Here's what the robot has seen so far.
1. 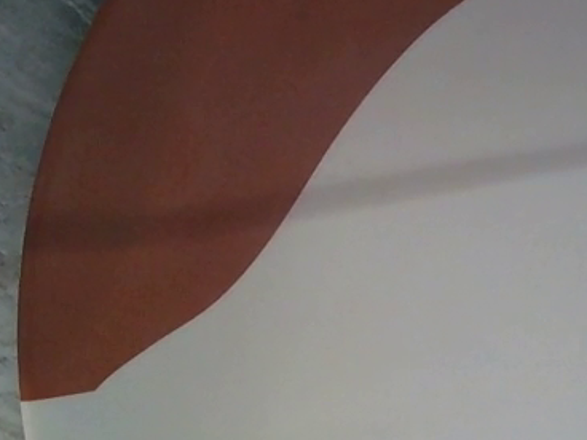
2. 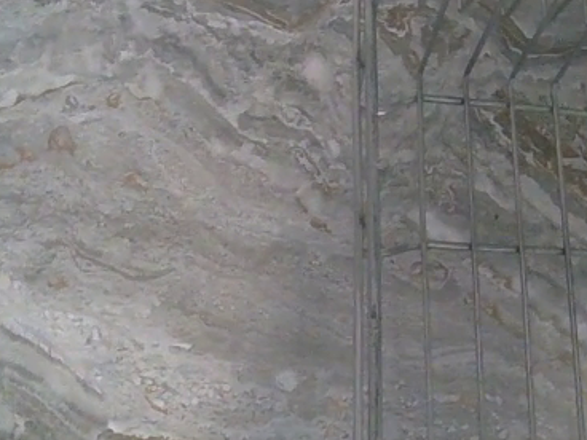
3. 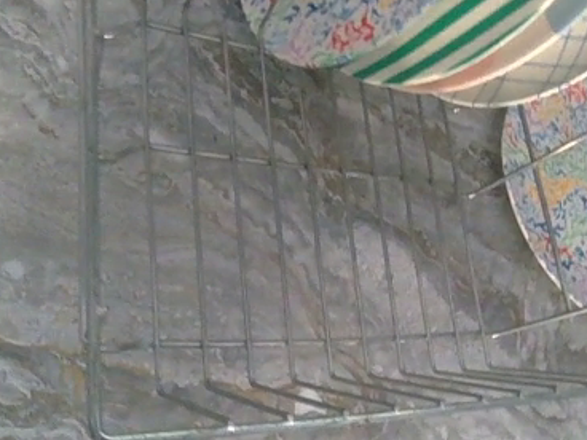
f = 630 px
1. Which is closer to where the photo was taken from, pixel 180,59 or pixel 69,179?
Pixel 69,179
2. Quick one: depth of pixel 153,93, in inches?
Approximately 15.7 in
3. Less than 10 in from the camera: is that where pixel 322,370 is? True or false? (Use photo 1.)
True
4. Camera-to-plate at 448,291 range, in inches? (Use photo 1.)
Approximately 5.5 in
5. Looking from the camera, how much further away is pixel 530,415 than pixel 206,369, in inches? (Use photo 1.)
Approximately 1.1 in
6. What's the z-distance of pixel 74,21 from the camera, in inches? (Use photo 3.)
Approximately 15.4 in
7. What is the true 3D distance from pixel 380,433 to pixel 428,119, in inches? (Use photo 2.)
Approximately 6.9 in
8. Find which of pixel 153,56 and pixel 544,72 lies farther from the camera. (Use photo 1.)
Pixel 544,72
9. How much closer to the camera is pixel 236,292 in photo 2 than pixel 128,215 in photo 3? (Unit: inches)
1.9 in
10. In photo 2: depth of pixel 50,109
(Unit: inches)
Approximately 13.2 in
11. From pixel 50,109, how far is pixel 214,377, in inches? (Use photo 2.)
Approximately 6.4 in
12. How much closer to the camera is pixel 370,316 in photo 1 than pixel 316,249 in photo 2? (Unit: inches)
7.6 in
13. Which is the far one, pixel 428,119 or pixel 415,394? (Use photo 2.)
Pixel 428,119
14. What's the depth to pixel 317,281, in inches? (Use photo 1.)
Approximately 5.1 in
